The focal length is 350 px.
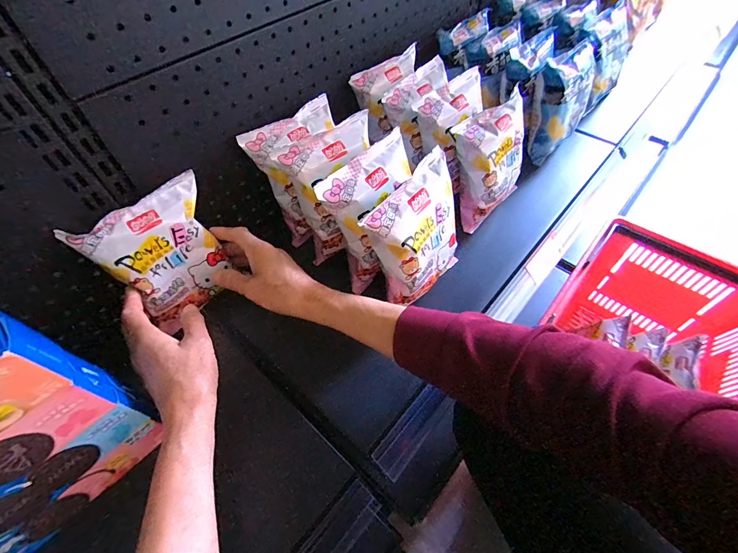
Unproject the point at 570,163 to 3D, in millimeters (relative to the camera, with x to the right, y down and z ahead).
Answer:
(363, -204, 631)

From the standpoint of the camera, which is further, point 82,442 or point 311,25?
point 311,25

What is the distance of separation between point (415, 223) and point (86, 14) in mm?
328

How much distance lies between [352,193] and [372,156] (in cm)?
5.7

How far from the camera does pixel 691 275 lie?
27.17 inches

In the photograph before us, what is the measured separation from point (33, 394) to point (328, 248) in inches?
12.88

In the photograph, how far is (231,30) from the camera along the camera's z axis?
36.6cm

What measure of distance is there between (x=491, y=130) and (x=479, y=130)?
0.020m

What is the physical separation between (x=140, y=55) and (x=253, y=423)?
0.566m

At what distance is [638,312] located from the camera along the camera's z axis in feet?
2.666

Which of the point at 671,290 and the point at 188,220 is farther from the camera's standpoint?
the point at 671,290

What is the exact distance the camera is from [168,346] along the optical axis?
1.081ft

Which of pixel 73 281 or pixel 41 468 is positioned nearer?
pixel 41 468

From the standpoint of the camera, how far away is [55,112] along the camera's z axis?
301mm

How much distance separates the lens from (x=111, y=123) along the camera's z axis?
333 mm

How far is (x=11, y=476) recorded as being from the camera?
0.260m

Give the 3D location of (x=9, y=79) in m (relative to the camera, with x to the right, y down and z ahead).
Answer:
(-0.277, -0.152, 0.271)

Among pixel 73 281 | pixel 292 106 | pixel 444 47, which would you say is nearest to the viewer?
pixel 73 281

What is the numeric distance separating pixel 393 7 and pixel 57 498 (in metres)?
0.688

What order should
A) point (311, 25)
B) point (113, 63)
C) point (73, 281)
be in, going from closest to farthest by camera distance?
1. point (113, 63)
2. point (73, 281)
3. point (311, 25)

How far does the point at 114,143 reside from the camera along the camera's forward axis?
0.344 metres

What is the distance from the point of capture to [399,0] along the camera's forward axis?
0.509 metres

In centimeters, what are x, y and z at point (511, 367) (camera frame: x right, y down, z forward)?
(11.8, 7.6, 29.0)
